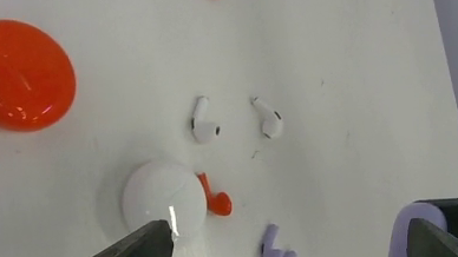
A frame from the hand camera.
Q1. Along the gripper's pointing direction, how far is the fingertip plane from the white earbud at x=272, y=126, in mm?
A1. 160 mm

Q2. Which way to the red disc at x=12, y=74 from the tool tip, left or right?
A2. Left

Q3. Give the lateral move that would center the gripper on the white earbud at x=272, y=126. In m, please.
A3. 0.013 m to the left

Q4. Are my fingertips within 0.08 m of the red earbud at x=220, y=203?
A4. Nope

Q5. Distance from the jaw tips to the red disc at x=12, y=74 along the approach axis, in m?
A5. 0.073 m

